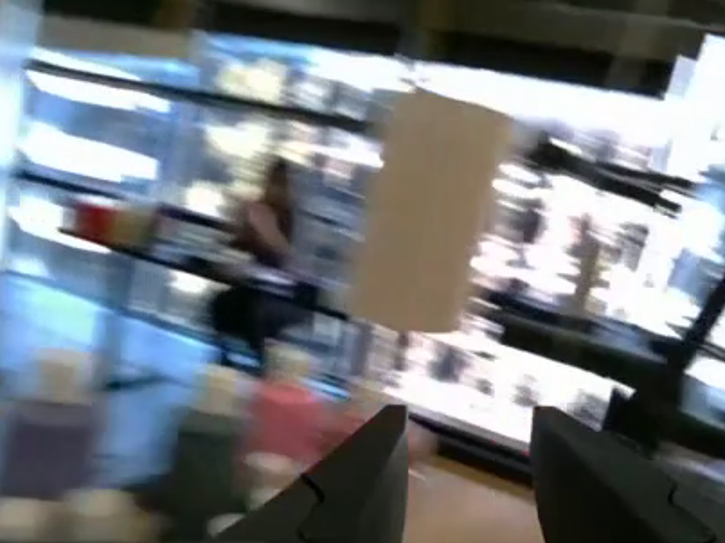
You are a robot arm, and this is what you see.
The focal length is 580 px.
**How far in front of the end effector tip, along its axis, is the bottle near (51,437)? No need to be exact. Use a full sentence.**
Measured along the approach axis, the fingertips are short of the bottle near (51,437) by 6 inches.

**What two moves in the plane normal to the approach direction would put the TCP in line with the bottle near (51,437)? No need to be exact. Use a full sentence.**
For the TCP to aim directly at the bottle near (51,437), the required in-plane correction is 7 inches to the left and 4 inches down.

